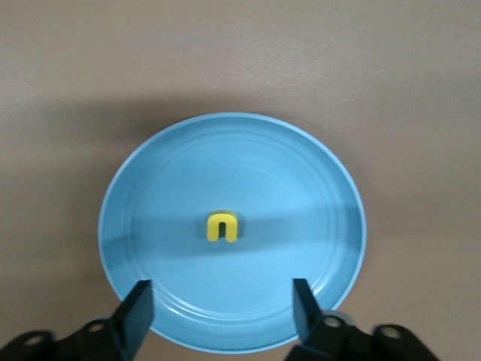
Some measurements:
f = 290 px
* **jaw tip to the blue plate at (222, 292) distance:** 3.6 inches.
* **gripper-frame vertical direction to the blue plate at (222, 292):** Down.
